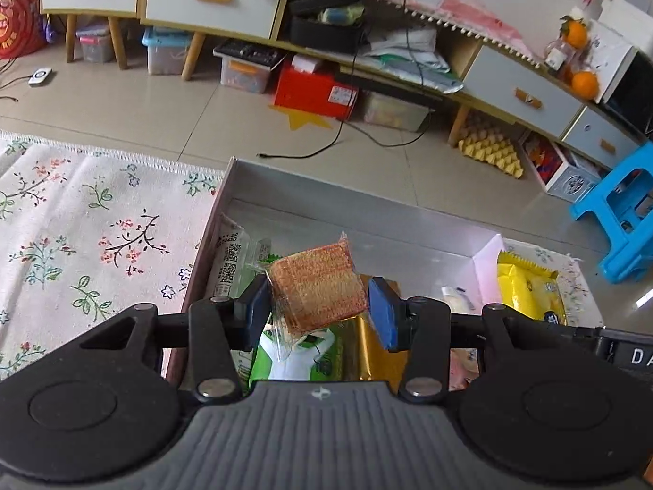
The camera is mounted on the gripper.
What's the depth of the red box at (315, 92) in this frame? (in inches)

Depth: 37 inches.

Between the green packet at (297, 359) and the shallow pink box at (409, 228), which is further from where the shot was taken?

The more distant is the shallow pink box.

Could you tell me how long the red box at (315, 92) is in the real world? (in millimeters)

around 224 millimeters

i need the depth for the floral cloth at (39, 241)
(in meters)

About 0.20 meters.

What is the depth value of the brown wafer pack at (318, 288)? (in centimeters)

The depth is 15 centimeters.

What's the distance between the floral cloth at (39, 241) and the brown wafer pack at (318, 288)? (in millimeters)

Approximately 215 millimeters.

